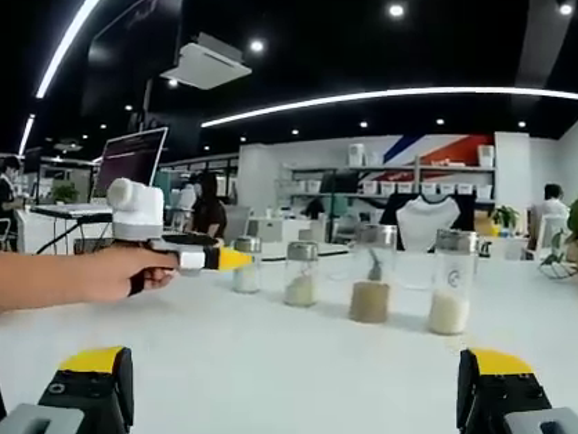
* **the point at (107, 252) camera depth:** 29.6 centimetres
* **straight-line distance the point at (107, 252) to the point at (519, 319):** 54.2 centimetres
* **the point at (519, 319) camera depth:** 29.4 centimetres
